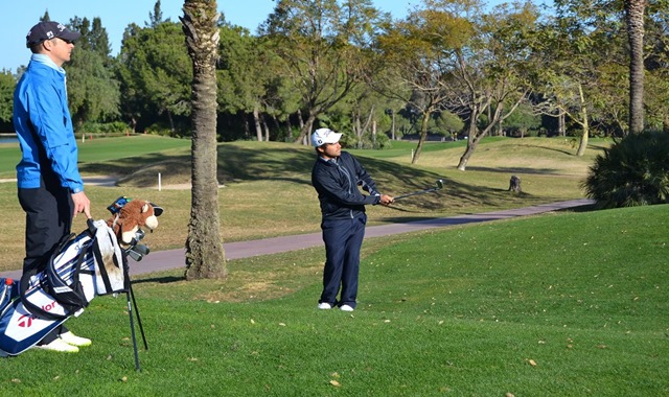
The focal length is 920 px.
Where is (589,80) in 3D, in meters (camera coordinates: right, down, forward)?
(10.48, -4.84, 37.75)

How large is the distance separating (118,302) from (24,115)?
300 centimetres

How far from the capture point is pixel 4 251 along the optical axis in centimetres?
2136

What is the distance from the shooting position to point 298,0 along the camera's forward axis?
50.8m

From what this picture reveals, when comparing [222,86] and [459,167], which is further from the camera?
[222,86]

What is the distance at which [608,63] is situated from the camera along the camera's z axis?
37094 millimetres

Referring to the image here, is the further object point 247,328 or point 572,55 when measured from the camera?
point 572,55

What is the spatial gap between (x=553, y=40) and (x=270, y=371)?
97.2 feet

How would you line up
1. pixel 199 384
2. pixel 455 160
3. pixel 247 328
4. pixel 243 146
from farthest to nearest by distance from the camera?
pixel 455 160, pixel 243 146, pixel 247 328, pixel 199 384

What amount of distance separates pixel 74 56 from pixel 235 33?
45.7ft

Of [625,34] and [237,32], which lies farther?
[237,32]

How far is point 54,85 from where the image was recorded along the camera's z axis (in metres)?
6.02

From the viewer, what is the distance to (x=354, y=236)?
9523 millimetres

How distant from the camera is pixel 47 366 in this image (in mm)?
5934

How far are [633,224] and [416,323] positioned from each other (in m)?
9.84

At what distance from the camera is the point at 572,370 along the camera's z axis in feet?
20.7

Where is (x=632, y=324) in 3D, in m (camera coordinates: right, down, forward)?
(3.34, 1.41, 10.27)

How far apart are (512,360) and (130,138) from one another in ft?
226

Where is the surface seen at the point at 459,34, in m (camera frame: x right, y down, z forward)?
(6.28, -8.23, 46.12)

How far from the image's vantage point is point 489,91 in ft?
159

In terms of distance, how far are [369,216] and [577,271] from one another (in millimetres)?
16805

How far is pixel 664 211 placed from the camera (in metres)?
17.1

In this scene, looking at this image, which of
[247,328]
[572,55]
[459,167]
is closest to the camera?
[247,328]
